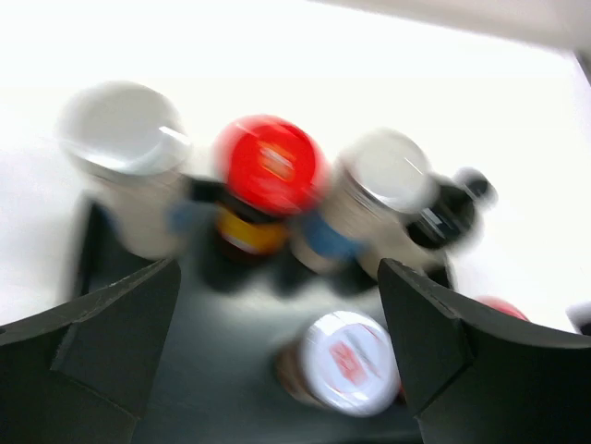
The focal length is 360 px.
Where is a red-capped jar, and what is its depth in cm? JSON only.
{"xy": [271, 164], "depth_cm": 22.5}
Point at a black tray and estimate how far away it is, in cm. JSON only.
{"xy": [216, 392], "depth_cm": 28.8}
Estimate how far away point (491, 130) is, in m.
0.498
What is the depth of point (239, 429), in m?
0.282
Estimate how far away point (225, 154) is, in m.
0.222
